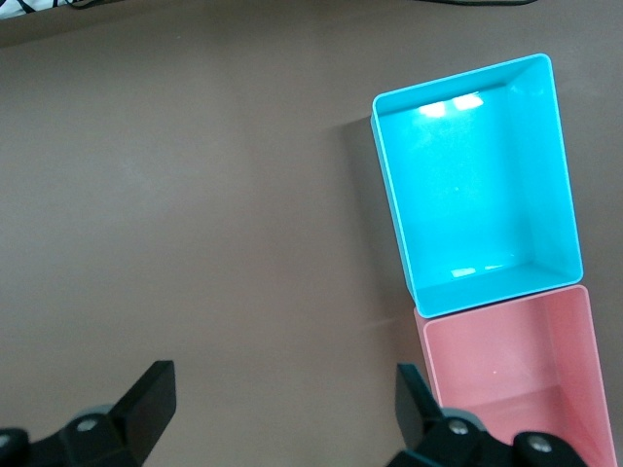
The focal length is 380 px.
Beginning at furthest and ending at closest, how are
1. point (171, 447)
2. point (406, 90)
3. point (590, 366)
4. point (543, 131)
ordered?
1. point (171, 447)
2. point (590, 366)
3. point (543, 131)
4. point (406, 90)

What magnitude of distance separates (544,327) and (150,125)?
2.437ft

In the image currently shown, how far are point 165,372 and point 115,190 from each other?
0.57 m

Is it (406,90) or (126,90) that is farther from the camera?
(126,90)

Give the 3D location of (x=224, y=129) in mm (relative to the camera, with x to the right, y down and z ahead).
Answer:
(-144, -170, 606)

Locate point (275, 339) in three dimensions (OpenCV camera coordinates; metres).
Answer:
(-0.066, 0.180, 0.652)

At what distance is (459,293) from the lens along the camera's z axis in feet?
1.92

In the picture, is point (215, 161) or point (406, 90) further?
point (215, 161)

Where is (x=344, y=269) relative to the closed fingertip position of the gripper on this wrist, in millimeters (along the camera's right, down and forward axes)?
(62, -3, 471)

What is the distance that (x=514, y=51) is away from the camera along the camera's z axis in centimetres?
58.5

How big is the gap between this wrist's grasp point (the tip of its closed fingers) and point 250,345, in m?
0.52

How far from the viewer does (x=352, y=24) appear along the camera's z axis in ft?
1.91

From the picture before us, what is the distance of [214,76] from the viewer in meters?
0.59

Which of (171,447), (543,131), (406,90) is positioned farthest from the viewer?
(171,447)

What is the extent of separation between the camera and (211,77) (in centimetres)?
59.5

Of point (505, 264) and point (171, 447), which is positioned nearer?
point (505, 264)

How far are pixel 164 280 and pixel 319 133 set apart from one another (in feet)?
1.18

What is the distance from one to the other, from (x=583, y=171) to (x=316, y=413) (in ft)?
2.00

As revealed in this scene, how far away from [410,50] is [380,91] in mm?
79

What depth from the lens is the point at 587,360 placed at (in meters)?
0.57

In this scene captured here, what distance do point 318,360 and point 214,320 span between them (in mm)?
194

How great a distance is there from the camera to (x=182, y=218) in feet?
2.05

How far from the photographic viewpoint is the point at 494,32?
0.58m

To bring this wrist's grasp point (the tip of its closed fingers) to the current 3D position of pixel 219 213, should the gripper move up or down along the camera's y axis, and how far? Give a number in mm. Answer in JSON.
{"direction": "up", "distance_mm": 95}

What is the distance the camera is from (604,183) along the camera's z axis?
61.0 centimetres

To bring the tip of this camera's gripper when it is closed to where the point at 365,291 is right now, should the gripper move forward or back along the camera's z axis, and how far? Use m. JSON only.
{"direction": "forward", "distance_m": 0.476}

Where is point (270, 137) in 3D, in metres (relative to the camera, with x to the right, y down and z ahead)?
(-0.070, -0.157, 0.607)
